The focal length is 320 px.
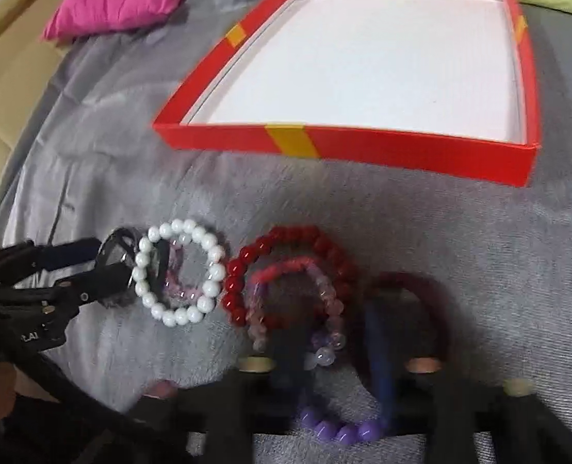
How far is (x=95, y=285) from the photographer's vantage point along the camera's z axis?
6.49 inches

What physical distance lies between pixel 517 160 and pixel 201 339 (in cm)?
18.3

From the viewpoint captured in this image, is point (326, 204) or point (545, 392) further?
point (326, 204)

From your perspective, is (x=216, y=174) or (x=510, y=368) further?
(x=216, y=174)

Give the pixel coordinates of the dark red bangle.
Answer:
(408, 287)

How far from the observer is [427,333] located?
0.119 m

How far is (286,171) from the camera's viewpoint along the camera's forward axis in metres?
0.190

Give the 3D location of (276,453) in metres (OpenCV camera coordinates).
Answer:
(-0.009, 0.103, 0.122)

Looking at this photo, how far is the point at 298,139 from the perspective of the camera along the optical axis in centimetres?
17.4

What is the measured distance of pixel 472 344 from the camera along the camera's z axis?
10.9 centimetres

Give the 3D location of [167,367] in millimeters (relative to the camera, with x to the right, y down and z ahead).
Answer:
(-71, 78, 163)

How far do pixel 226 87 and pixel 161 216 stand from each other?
13.5cm

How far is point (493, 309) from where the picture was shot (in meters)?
0.111

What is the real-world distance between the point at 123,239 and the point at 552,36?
39.8 centimetres

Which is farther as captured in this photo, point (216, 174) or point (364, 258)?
point (216, 174)

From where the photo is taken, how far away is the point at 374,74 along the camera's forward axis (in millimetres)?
200

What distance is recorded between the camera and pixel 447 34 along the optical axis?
0.654 ft

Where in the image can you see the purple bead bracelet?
(342, 429)

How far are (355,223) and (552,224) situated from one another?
10.2cm
